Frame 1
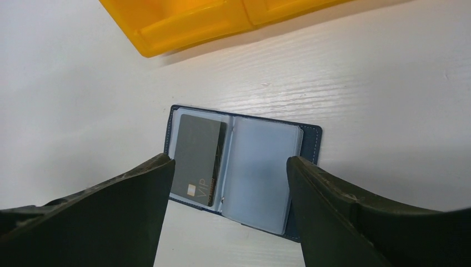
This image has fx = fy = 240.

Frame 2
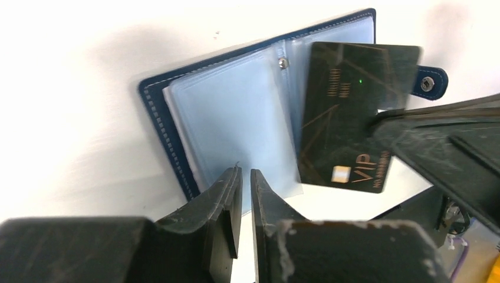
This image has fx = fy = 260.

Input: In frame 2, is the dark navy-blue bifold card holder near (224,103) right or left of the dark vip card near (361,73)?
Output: Left.
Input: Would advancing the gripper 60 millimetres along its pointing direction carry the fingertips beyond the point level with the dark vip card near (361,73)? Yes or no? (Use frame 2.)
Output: Yes.
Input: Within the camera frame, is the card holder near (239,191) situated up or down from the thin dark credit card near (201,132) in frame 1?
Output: Down.
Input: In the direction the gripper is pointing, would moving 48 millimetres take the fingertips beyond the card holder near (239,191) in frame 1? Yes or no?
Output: Yes.
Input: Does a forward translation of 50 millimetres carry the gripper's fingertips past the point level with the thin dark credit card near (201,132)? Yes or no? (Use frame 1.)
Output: No.
